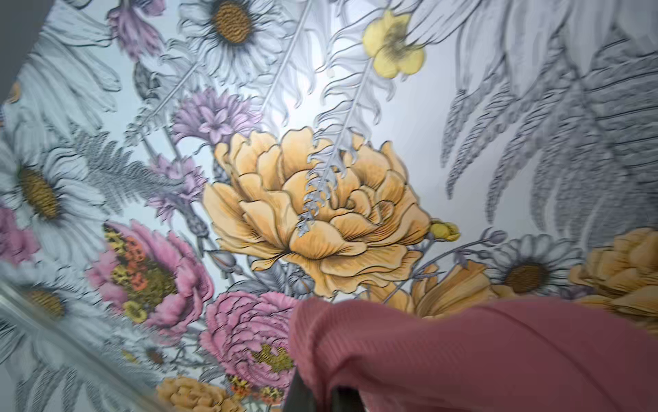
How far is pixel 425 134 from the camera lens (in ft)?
0.94

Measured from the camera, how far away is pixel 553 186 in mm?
288

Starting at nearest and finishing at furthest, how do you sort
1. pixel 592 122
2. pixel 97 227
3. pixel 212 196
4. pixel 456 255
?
pixel 592 122 < pixel 456 255 < pixel 212 196 < pixel 97 227

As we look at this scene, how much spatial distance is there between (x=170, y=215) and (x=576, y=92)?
22.74 inches

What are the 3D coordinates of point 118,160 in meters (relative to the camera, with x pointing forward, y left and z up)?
(0.378, 0.336, 0.087)

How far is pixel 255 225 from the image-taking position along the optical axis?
1.279 ft

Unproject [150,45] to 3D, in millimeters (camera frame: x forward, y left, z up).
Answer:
(294, 220, 205)

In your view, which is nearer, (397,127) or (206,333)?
(397,127)

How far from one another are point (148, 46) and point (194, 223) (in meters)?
0.24

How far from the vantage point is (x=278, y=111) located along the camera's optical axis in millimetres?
304

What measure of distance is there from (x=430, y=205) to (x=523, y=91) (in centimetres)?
15.1

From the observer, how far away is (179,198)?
391 mm

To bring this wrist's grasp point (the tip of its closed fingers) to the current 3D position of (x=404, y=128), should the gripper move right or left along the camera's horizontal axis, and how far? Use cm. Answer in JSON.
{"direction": "right", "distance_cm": 10.3}

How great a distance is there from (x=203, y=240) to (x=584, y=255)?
1.943 feet

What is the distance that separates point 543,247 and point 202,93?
512mm

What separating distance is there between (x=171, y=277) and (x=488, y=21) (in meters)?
0.62

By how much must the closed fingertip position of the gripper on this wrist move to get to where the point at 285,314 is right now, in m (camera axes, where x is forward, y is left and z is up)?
(0.374, 0.074, -0.134)

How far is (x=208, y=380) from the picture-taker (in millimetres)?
625

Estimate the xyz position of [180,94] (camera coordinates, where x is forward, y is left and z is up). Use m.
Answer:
(0.316, 0.195, 0.156)

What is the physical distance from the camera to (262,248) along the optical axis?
16.05 inches

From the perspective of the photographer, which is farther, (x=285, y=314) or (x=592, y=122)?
(x=285, y=314)

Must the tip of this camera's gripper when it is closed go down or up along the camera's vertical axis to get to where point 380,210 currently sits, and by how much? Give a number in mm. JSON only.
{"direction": "up", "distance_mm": 59}

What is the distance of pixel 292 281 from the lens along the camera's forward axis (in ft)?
1.41

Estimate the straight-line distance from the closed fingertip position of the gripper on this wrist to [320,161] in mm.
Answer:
260

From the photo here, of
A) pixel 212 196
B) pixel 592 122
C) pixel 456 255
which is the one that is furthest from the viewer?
pixel 212 196

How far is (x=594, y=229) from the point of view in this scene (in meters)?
0.30

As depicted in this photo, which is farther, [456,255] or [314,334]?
[456,255]
